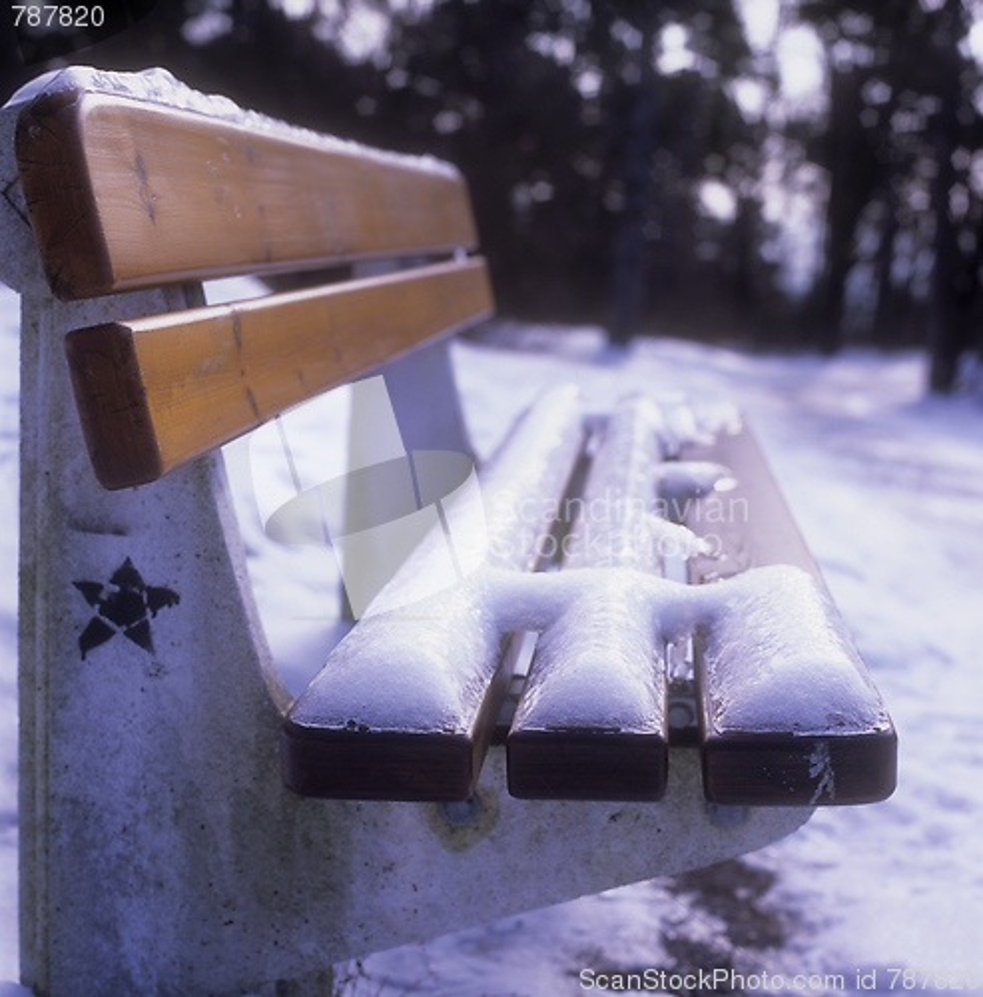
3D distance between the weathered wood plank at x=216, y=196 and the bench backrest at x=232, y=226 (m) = 0.04
